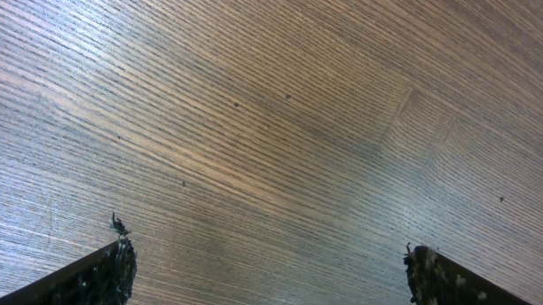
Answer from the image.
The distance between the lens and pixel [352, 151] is 165 millimetres.
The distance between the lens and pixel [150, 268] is 156 millimetres.
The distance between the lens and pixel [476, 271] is 202 millimetres.
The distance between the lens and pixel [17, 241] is 141 millimetres.
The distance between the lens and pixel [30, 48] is 127 millimetres.
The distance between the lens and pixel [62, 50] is 129 millimetres.
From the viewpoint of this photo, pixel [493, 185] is 190 millimetres away.
